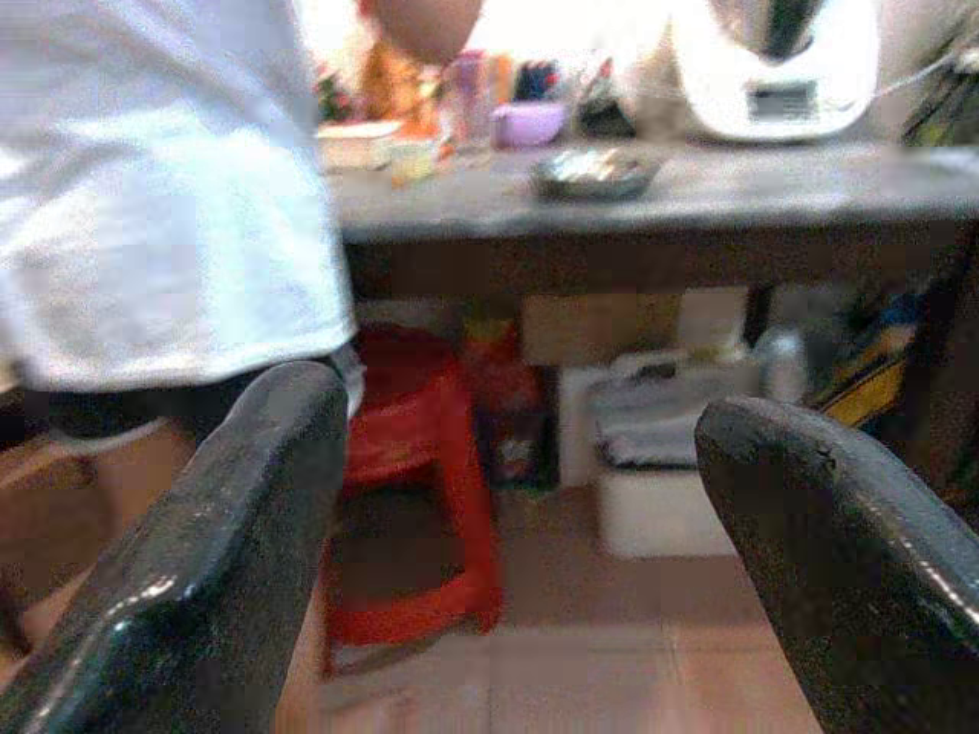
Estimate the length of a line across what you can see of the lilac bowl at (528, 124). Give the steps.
Physical size ≈ 12.4 cm
Endpoints: (494, 124), (563, 124)
Size in the image = 563 - 494 = 69 px
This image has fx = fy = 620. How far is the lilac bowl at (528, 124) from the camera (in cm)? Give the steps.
Distance = focal length * physical size / size in the image = 620 * 12.4 / 69 = 111.4 cm
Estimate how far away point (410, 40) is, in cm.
49.2
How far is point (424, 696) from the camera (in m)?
0.968
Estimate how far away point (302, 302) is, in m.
0.540
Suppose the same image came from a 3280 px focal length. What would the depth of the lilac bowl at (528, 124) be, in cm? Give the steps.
Distance = focal length * physical size / size in the image = 3280 * 12.4 / 69 = 589.4 cm
